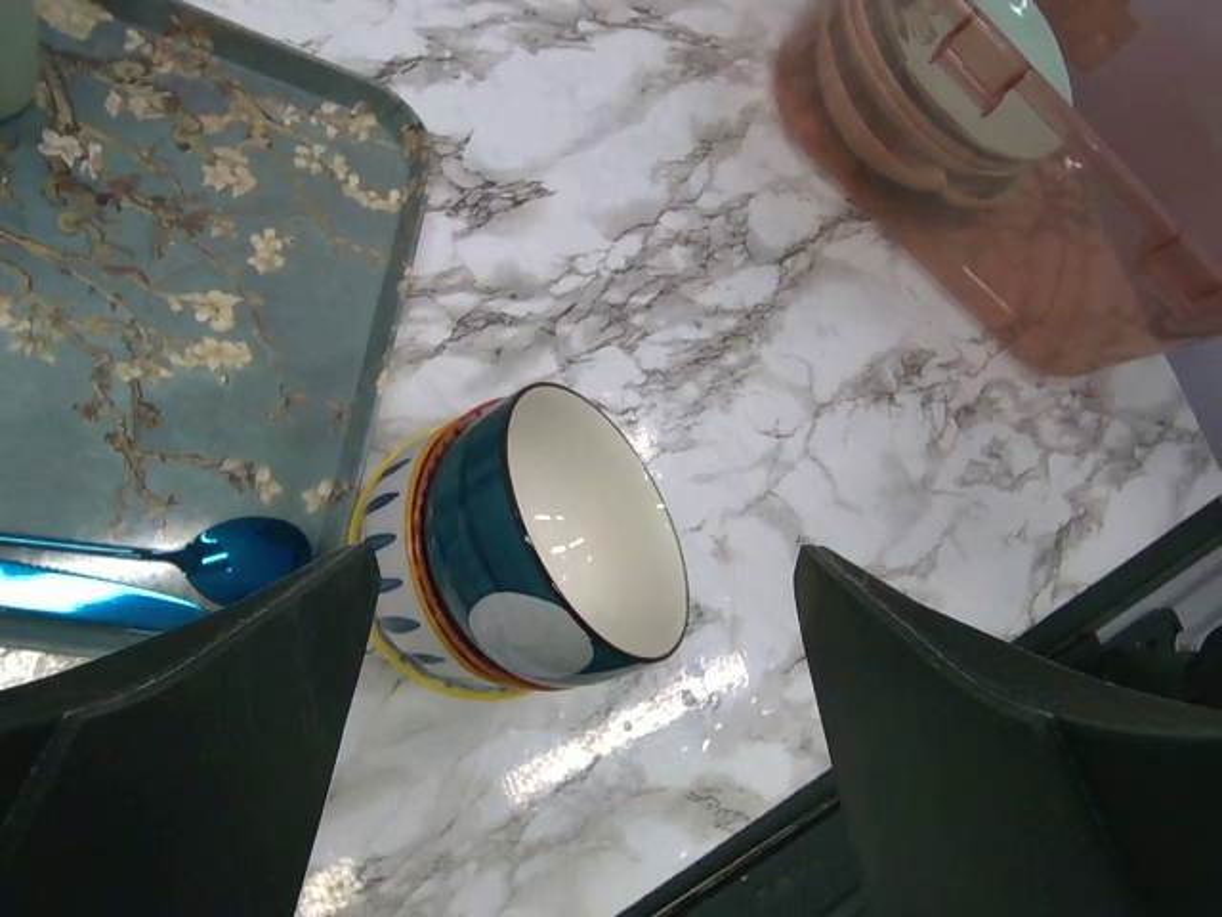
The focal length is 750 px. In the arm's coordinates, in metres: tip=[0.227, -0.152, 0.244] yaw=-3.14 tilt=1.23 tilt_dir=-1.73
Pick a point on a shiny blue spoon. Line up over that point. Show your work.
Shiny blue spoon: at (235, 558)
Going straight down, the gripper lands at: (453, 624)
Gap right in the image ≈ -0.073 m
Gap up in the image ≈ 0.031 m
Image right, in the arm's axes = (cos(yaw), sin(yaw)) = (cos(-3.14), sin(-3.14)) = (-1.000, -0.002)
Image up, in the arm's axes = (-sin(yaw), cos(yaw)) = (0.002, -1.000)
Move = gap right · image right + gap up · image up = -0.073 · (-1.000, -0.002) + 0.031 · (0.002, -1.000) = (0.073, -0.031) m
Goal = tip + move = (0.227, -0.152) + (0.073, -0.031) = (0.300, -0.183) m
Length of the move = √(0.073² + (-0.031)²) = 0.079 m
Lined up before moving (within 0.02 m)? 0.079 ≥ 0.02, so no
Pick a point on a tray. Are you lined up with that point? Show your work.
Tray: at (214, 191)
Going straight down, the gripper lands at: (453, 624)
Gap right in the image ≈ -0.109 m
Gap up in the image ≈ 0.211 m
Image right, in the arm's axes = (cos(yaw), sin(yaw)) = (cos(-3.14), sin(-3.14)) = (-1.000, -0.002)
Image up, in the arm's axes = (-sin(yaw), cos(yaw)) = (0.002, -1.000)
Move = gap right · image right + gap up · image up = -0.109 · (-1.000, -0.002) + 0.211 · (0.002, -1.000) = (0.109, -0.211) m
Goal = tip + move = (0.227, -0.152) + (0.109, -0.211) = (0.336, -0.363) m
Length of the move = √(0.109² + (-0.211)²) = 0.237 m
Lined up (within 0.02 m)? 0.237 ≥ 0.02, so no
